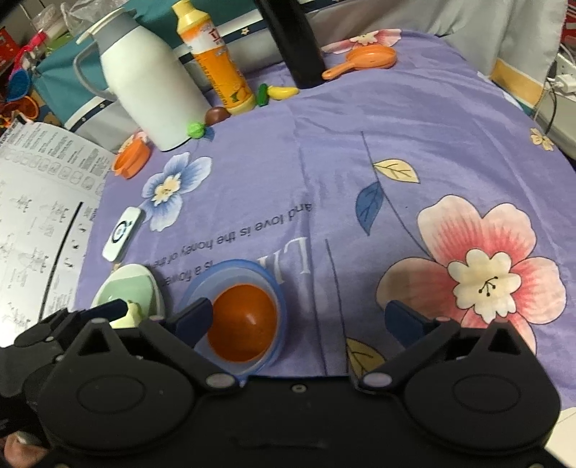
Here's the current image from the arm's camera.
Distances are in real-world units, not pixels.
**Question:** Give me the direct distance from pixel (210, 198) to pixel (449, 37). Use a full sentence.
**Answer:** The distance of pixel (210, 198) from pixel (449, 37) is about 58.2 centimeters.

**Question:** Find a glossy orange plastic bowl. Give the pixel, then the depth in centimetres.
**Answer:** (241, 330), 20.3 centimeters

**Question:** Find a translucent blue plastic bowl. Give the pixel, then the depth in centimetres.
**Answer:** (275, 288), 20.2 centimeters

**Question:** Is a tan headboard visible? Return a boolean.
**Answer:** False

